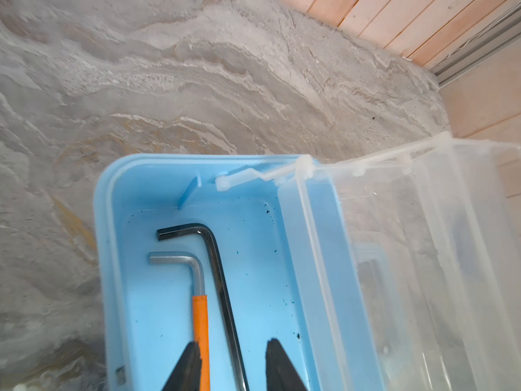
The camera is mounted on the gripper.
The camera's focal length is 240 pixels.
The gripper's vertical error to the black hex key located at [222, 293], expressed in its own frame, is 4.8 centimetres down.
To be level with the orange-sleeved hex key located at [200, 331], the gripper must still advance 6.1 centimetres.
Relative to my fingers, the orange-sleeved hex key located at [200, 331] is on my left.
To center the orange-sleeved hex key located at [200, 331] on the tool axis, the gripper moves 2.2 centimetres left and 5.9 centimetres down.
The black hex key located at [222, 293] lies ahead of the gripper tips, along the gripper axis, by 8.4 centimetres.
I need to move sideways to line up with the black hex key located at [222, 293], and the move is 0.6 centimetres left.
